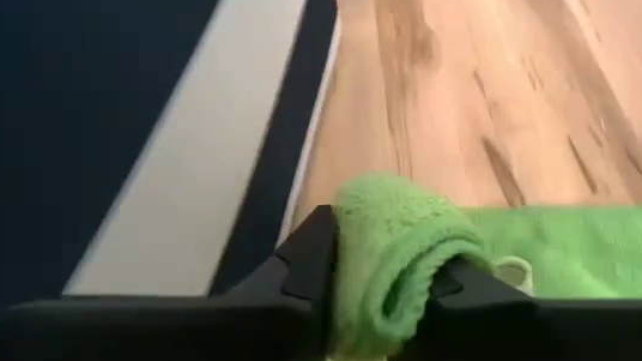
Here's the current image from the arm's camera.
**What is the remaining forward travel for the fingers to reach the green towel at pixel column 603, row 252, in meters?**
Around 0.066 m

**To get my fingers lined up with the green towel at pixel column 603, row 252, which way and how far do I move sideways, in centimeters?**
13.2 cm to the right

